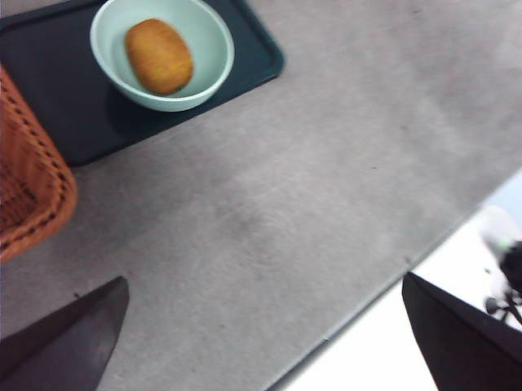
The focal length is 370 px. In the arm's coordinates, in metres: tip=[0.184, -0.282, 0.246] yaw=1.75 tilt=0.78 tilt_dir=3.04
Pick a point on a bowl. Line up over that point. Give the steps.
Bowl: at (213, 41)
Spot straight below the gripper: (202, 322)
Error right in the picture ≈ -0.011 m (measured parallel to the ground, though from here the point appears right of the landing spot)
Error up in the picture ≈ 0.261 m
Picture right, in the arm's axes = (cos(yaw), sin(yaw)) = (cos(1.75), sin(1.75)) = (-0.178, 0.984)
Picture up, in the arm's axes = (-sin(yaw), cos(yaw)) = (-0.984, -0.178)
Move = error right · picture right + error up · picture up = -0.011 · (-0.178, 0.984) + 0.261 · (-0.984, -0.178) = (-0.255, -0.057) m
Goal = tip + move = (0.184, -0.282) + (-0.255, -0.057) = (-0.071, -0.339) m
Length of the move = √((-0.255)² + (-0.057)²) = 0.261 m
Lined up to begin with (within 0.02 m)? 0.261 ≥ 0.02, so no
